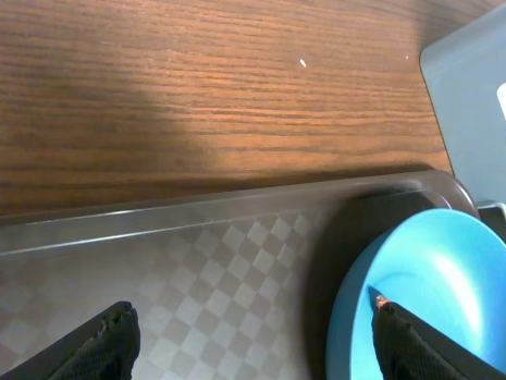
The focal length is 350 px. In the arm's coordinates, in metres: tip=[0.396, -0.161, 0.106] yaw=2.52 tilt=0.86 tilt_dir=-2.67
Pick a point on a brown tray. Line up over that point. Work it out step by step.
Brown tray: pixel (226, 262)
Where the gripper would land: (154, 309)
Error right in the image ≈ 0.042 m
Error up in the image ≈ 0.026 m
Image right, in the arm's axes = (cos(yaw), sin(yaw)) = (cos(2.52), sin(2.52)) = (-0.813, 0.582)
Image up, in the arm's axes = (-sin(yaw), cos(yaw)) = (-0.582, -0.813)
Move = error right × image right + error up × image up = 0.042 × (-0.813, 0.582) + 0.026 × (-0.582, -0.813) = (-0.049, 0.003) m
Target = tip + move = (0.396, -0.161) + (-0.049, 0.003) = (0.347, -0.158) m
Length of the move = √((-0.049)² + 0.003²) = 0.049 m
Already lined up (within 0.02 m)? 0.049 ≥ 0.02, so no
